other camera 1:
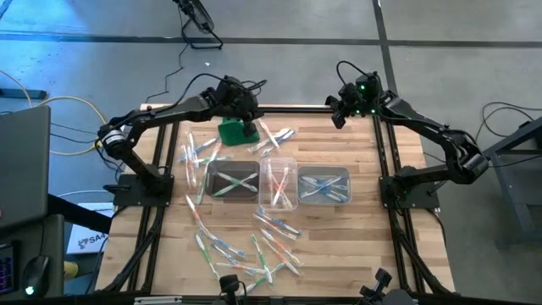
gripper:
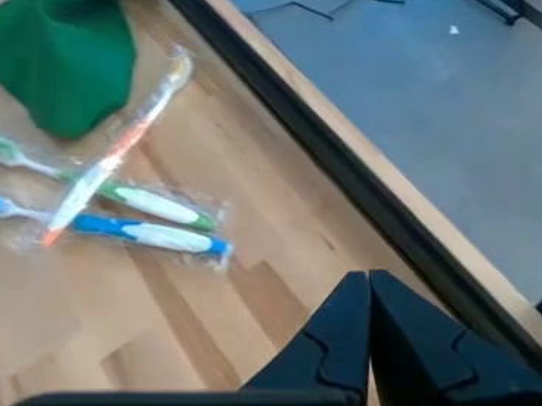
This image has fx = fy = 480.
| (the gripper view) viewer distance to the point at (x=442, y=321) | 74mm |
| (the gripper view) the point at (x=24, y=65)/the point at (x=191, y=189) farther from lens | the point at (x=24, y=65) |
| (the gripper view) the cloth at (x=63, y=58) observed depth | 367mm |
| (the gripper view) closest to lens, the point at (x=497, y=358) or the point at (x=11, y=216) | the point at (x=497, y=358) |
